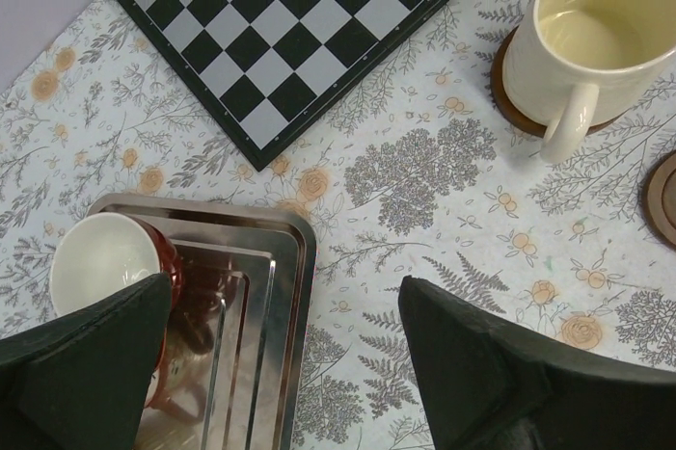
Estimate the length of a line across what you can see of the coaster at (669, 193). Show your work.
Real size ≈ 6.7 cm
Opposite edges: (668, 155), (668, 244)
Apparent size = 244 - 155 = 89 px
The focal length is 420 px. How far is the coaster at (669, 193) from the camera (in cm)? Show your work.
Distance from the camera = focal length * real size / apparent size = 420 * 6.7 / 89 = 31.6 cm
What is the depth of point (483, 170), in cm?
35.2
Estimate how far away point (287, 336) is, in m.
0.381
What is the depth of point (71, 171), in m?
0.474
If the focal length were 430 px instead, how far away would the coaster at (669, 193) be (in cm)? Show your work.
Distance from the camera = focal length * real size / apparent size = 430 * 6.7 / 89 = 32.4 cm
